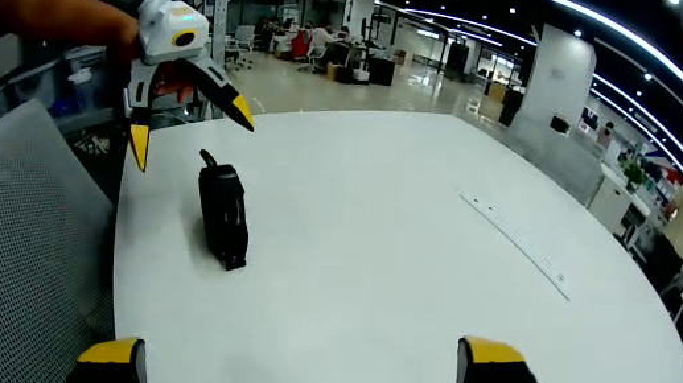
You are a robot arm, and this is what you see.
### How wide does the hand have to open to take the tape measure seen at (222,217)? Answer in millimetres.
~44 millimetres

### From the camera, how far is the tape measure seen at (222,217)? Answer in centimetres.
~27.7 centimetres

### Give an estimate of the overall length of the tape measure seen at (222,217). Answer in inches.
~4.6 inches

